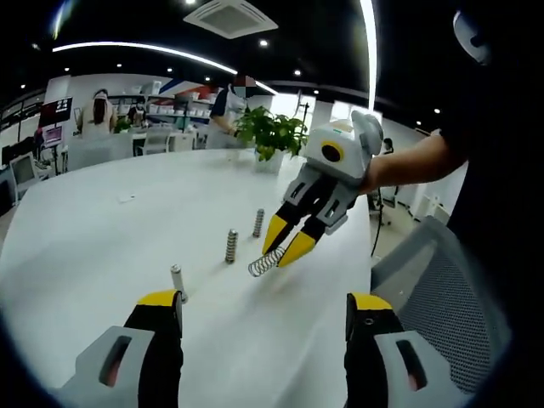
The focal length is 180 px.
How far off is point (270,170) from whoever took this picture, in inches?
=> About 34.6 inches.
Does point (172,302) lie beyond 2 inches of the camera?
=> Yes.
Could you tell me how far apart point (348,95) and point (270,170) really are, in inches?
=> About 190.3 inches.
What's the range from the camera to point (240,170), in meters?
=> About 0.825 meters.
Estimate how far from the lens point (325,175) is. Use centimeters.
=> About 22.1 centimeters.
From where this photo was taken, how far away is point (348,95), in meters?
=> About 3.923 meters.
